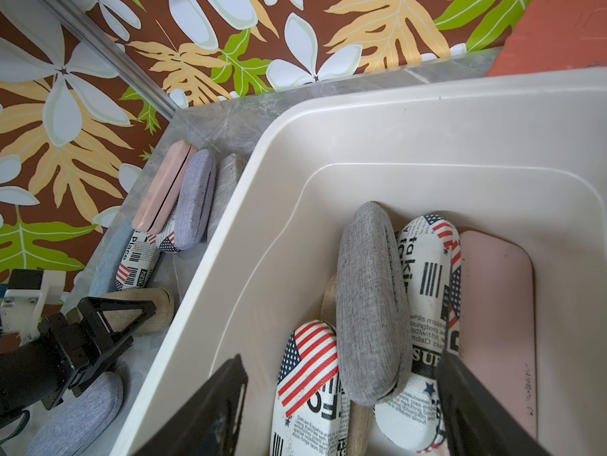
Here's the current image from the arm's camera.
The forward offset of the pink case at (160, 192) from the gripper's fingertips along the tool axis is 336 millimetres.
The forward offset of the storage box at (552, 160) from the gripper's fingertips along the tool axis is 88 millimetres.
The storage box at (552, 160) lies to the gripper's right.
Relative to the gripper, the pink case at (160, 192) is on the left.
On the wrist cam picture, the storage box at (552, 160) is away from where the fingers aim, vertically, by 54 millimetres up.
